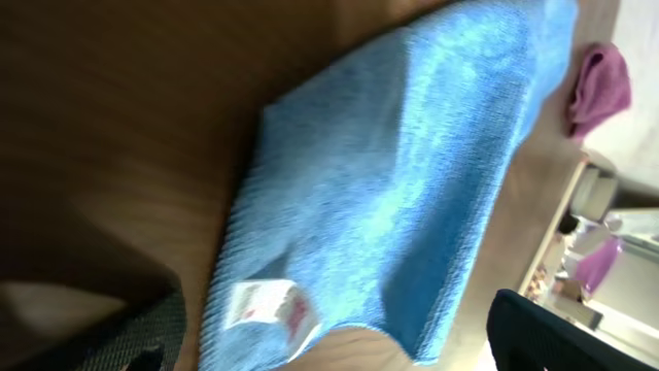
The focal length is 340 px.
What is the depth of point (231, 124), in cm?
9.1
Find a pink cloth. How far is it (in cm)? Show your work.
Pixel: (602, 91)
Endpoints: (591, 130), (617, 49)
Size in pixels = √((617 − 591)² + (130 − 49)²) = 85 px
Physical size ≈ 13.1 cm
Distance = focal length × physical size / size in pixels = 340 × 13.1 / 85 = 52.4 cm
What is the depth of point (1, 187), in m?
0.061
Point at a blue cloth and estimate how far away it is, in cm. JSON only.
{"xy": [389, 140], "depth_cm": 13.3}
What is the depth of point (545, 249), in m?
1.171
